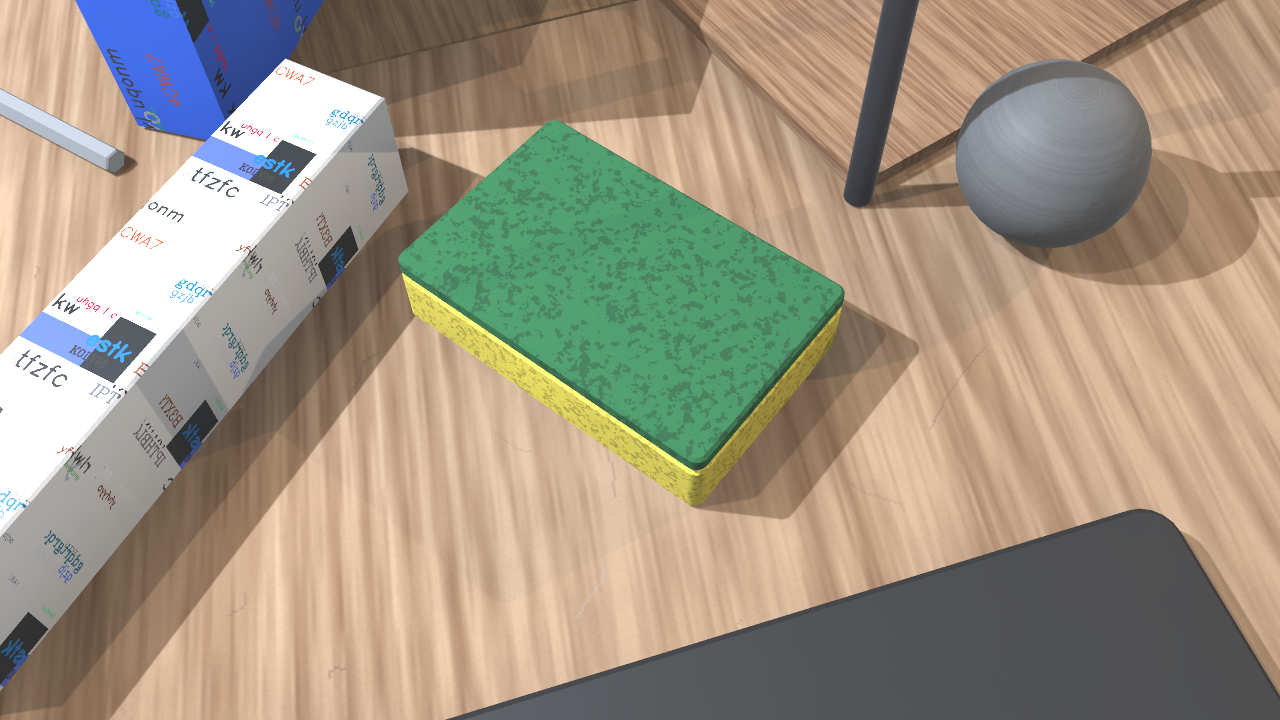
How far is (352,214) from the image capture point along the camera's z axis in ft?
1.227

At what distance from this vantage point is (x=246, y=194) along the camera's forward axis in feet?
1.126

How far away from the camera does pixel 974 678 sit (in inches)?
11.79

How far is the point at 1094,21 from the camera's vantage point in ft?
1.421

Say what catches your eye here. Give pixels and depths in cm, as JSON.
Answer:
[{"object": "sponge", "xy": [624, 306], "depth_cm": 34.1}]

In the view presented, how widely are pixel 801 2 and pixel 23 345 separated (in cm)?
28.1

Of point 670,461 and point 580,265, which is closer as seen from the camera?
point 670,461

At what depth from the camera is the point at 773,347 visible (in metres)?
0.333

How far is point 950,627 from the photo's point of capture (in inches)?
12.07

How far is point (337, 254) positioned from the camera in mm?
375

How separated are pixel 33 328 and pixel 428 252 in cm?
10.6

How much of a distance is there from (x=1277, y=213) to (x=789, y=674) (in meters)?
0.232

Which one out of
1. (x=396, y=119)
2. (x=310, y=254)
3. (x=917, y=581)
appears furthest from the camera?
(x=396, y=119)

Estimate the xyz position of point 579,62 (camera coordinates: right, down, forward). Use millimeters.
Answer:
(-22, -106, 434)

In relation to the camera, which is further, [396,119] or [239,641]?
[396,119]

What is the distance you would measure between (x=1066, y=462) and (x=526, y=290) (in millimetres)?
161

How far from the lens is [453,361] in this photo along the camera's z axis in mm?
365

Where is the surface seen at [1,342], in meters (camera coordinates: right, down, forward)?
(-0.195, -0.005, 0.370)
